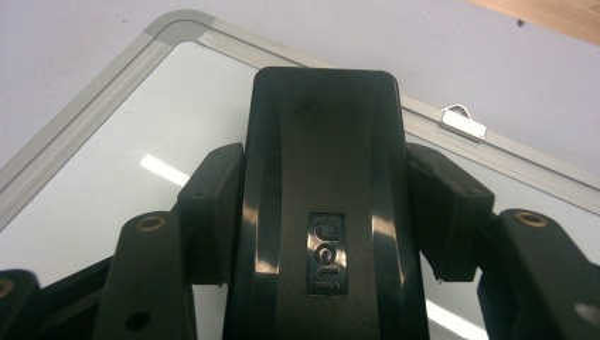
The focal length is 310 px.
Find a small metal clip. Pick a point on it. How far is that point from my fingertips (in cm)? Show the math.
Where the fingertips would meet: pixel (323, 187), depth ≈ 11.2 cm
Small metal clip: pixel (457, 122), depth ≈ 13.3 cm
Ahead = object depth - fingertip depth = 13.3 - 11.2 = 2.1 cm
Right of the fingertips ≈ 6.0 cm
Down from the fingertips ≈ -2.7 cm
Distance = √(ahead² + right² + down²) = √(2.1² + 6.0² + (-2.7)²) = 6.9 cm
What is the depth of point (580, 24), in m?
0.184
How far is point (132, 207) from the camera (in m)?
0.114
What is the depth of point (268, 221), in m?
0.076
